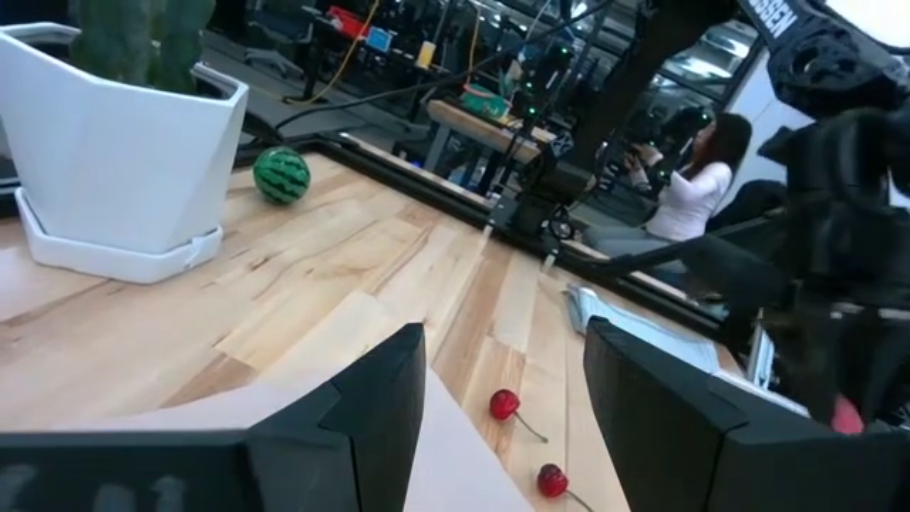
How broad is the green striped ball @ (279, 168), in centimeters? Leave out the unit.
5.7
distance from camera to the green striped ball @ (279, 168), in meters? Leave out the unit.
0.507
